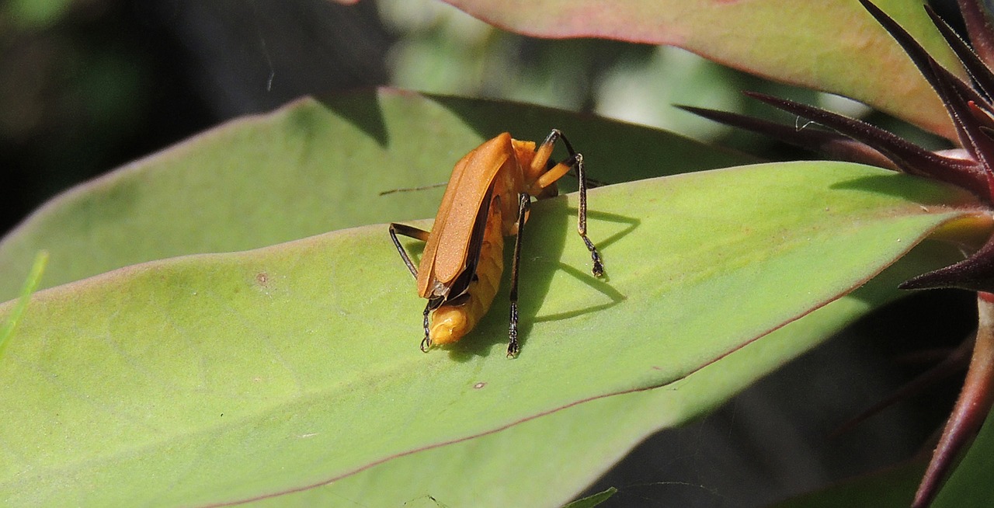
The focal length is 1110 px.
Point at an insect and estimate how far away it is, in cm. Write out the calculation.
Location: (483, 233)
Edges: (422, 350), (553, 130)
Span in pixels = √((553 − 422)² + (350 − 130)²) = 256 px
True span ≈ 1.3 cm
Distance = focal length × true span / span in pixels = 1110 × 1.3 / 256 = 5.6 cm
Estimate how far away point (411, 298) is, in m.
0.046
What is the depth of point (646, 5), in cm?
5.0
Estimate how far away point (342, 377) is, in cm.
4.4
